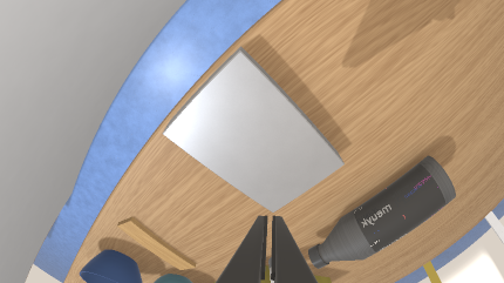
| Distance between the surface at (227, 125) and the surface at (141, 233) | 7.9 inches |
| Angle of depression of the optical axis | 58 deg |
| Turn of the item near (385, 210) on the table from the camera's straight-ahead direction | 50 deg |
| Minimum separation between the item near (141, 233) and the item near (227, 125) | 5.7 inches |
